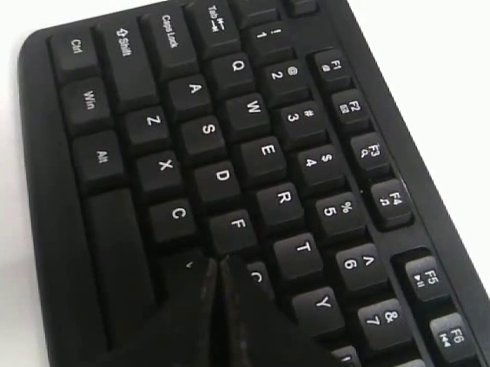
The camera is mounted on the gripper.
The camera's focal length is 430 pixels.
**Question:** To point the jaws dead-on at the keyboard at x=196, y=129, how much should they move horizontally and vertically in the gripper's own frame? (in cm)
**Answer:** left by 0.7 centimetres, then up by 3.9 centimetres

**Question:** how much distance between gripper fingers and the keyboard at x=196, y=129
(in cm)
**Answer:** 6.9 centimetres

